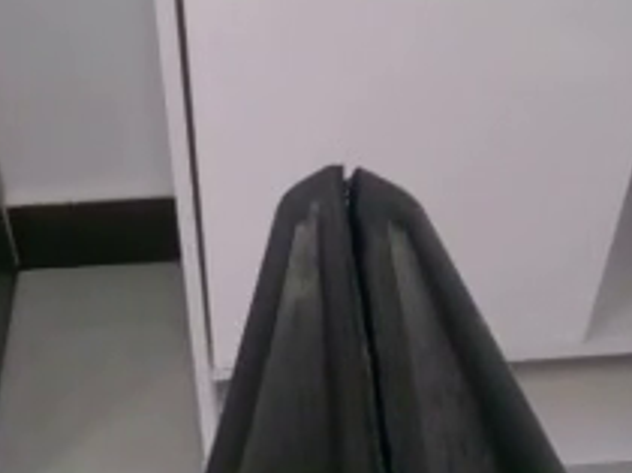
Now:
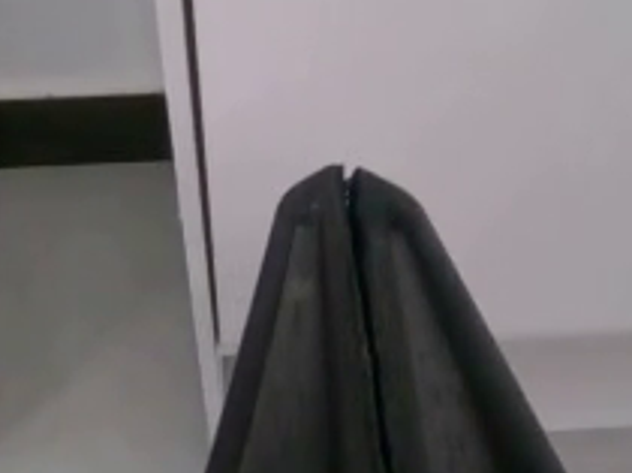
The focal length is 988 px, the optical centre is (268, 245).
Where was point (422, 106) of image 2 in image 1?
[364, 132]
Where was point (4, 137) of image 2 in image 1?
[29, 241]
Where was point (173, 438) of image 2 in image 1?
out of view
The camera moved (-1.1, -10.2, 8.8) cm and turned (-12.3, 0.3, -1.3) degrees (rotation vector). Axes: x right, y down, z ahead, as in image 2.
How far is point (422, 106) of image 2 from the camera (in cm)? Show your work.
Match in image 1: (364, 132)
Lens distortion: small
With the camera's turn undone = (364, 132) rotated by (12.3, -0.3, 1.3) degrees = (369, -89)
Disparity in y = -89 - 106 = -195 px
Pixels from centre = -89 - 245 = -334 px
Depth = (focal length · move down - pixels from centre · move ahead) / disparity = (988 · (-10.2) - (-334) · 8.8) / (-195) = (-10077.6 - (-2939.2)) / (-195) = -7138.4 / (-195) = 36.6 cm
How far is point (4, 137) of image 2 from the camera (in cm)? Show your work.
Match in image 1: (29, 241)
Lens distortion: small
With the camera's turn undone = (29, 241) rotated by (12.3, -0.3, 1.3) degrees = (20, 20)
Disparity in y = 20 - 137 = -117 px
Pixels from centre = 20 - 245 = -225 px
Depth = (focal length · move down - pixels from centre · move ahead) / disparity = (988 · (-10.2) - (-225) · 8.8) / (-117) = (-10077.6 - (-1980)) / (-117) = -8097.6 / (-117) = 69.2 cm
